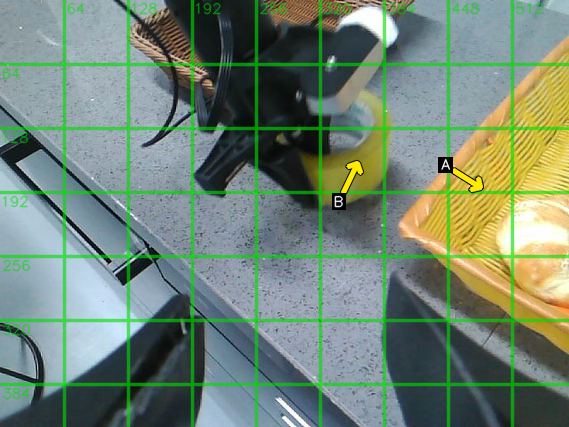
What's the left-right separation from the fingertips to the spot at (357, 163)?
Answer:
Right by 5.6 centimetres.
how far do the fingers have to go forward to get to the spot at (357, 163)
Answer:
23.9 centimetres.
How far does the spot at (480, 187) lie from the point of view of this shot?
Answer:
37.1 centimetres.
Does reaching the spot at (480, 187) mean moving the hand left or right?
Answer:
Right.
